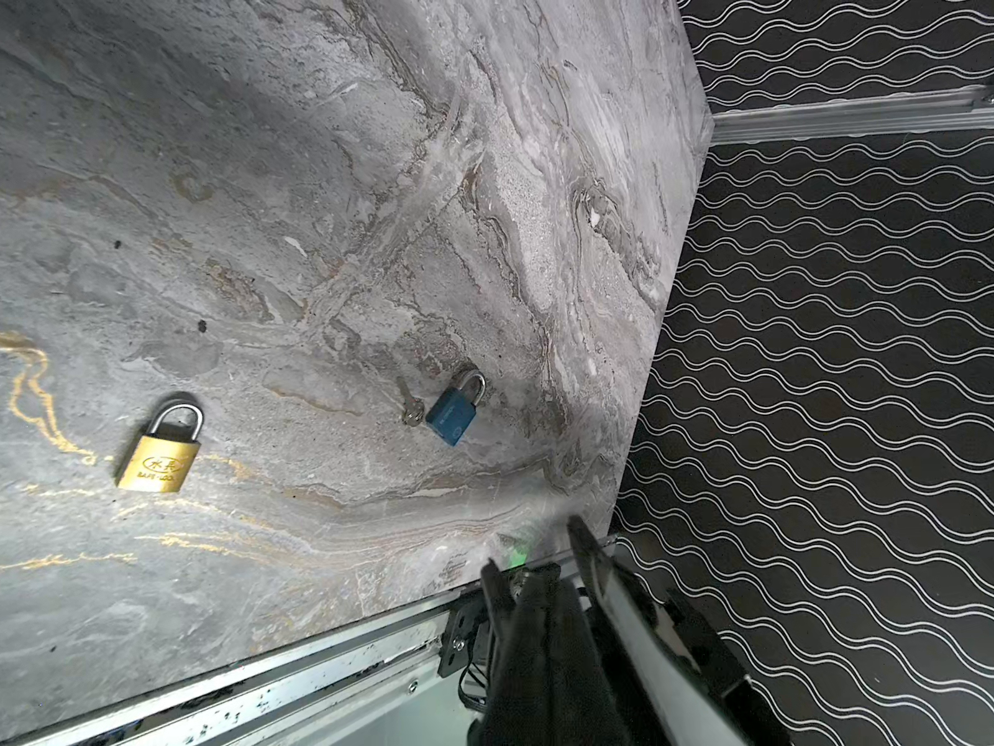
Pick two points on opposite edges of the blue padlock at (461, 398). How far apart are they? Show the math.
Actual span ≈ 6.4 cm
Endpoints: (438, 434), (480, 371)
Span in pixels = √((480 − 438)² + (434 − 371)²) = 76 px
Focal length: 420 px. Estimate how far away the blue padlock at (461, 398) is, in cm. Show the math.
Distance from the camera = focal length × actual span ÷ span in pixels = 420 × 6.4 ÷ 76 = 35.4 cm
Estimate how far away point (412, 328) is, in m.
0.318
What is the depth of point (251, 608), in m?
0.261
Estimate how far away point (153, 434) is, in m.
0.203
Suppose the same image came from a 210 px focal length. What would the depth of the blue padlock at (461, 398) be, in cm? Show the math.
Distance from the camera = focal length × actual span ÷ span in pixels = 210 × 6.4 ÷ 76 = 17.7 cm
